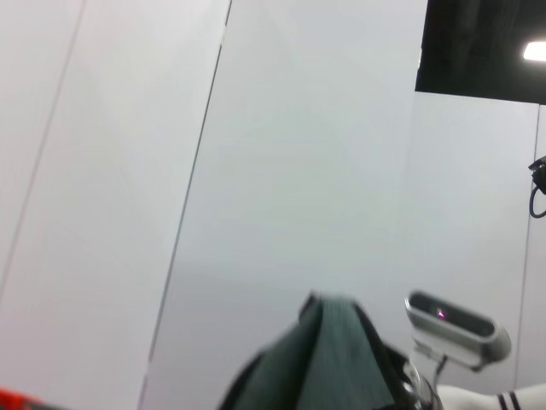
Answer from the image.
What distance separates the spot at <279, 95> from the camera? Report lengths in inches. approx. 38.2 inches
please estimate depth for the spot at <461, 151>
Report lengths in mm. approx. 1296 millimeters
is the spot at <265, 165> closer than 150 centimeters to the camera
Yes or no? yes
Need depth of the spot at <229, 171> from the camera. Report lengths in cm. approx. 94.8 centimeters
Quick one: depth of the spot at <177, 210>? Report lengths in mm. approx. 917 millimeters
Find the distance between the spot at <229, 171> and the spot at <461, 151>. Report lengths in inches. approx. 25.7 inches
